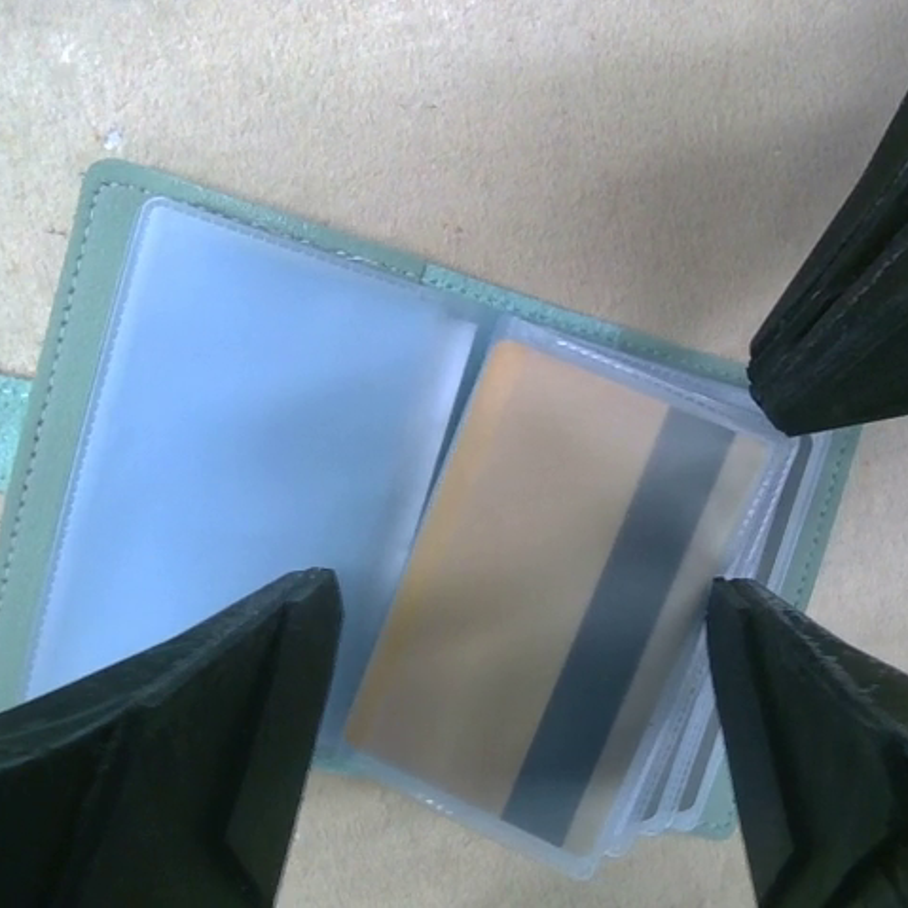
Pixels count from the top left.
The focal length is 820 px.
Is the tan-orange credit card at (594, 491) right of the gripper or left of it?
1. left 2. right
2
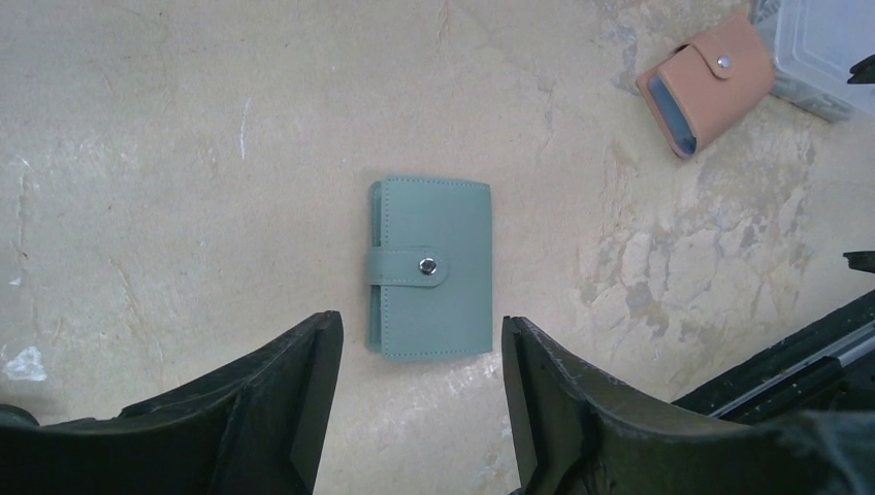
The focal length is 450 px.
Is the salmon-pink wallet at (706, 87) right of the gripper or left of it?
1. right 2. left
1
